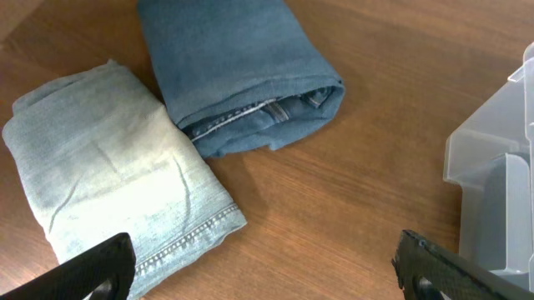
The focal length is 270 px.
Q1. How far is the blue denim @ (253, 90) from the end effector fingertips, in millimeters? Reply in plain English.
A1. My estimate: 212 mm.

